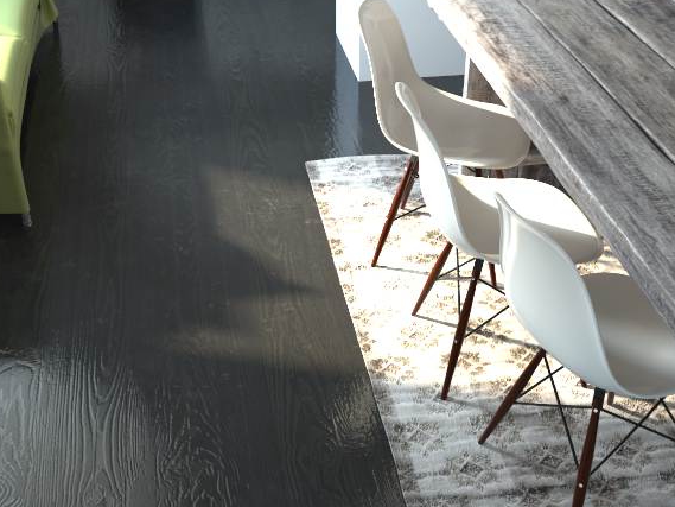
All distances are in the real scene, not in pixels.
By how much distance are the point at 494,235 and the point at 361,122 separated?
1.63 m

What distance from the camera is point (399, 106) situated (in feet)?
10.9

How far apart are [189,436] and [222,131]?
1796 mm

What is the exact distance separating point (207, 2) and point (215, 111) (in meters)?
1.38

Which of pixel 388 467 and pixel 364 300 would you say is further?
pixel 364 300

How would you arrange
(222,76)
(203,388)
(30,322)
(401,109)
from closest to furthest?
(203,388) → (30,322) → (401,109) → (222,76)

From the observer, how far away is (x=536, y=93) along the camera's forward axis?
2.59 metres

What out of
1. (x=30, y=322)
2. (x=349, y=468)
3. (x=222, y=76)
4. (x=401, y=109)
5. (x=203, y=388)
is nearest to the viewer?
(x=349, y=468)

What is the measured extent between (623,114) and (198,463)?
1327mm

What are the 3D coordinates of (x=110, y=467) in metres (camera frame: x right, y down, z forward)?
(-0.56, 0.52, 2.59)

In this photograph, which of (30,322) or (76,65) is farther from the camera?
(76,65)

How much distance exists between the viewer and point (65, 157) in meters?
4.01

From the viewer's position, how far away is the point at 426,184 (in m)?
2.64

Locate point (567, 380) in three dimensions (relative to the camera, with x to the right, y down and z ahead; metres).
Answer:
(0.63, 0.34, 2.87)

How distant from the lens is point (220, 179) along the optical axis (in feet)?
12.6

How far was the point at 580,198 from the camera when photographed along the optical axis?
222cm

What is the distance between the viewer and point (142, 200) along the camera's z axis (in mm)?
3725

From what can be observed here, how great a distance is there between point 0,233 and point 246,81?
150cm

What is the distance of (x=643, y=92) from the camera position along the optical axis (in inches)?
102

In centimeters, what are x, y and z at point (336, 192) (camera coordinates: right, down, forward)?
(0, -22, 376)

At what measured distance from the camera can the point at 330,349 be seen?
300 centimetres

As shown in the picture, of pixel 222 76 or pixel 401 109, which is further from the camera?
pixel 222 76

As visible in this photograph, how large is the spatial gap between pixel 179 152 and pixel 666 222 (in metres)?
2.37
